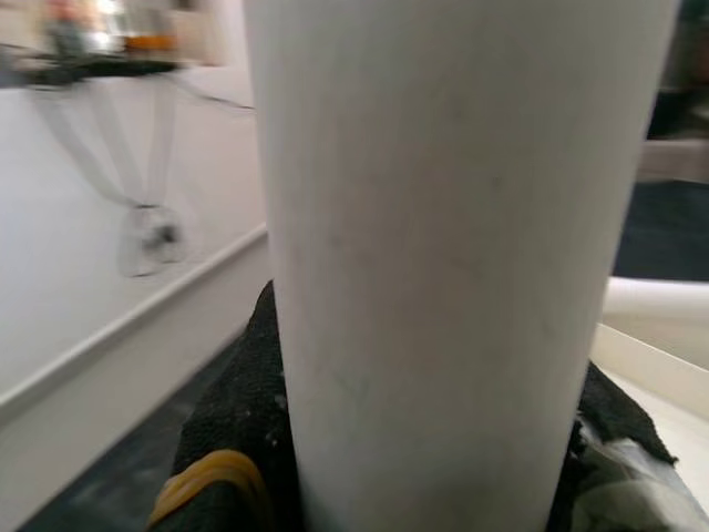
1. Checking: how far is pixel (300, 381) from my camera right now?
About 6.0 cm
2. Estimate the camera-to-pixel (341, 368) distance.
About 6.1 cm
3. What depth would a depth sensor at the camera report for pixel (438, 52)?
About 4.8 cm
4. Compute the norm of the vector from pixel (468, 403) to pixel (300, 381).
About 2.3 cm
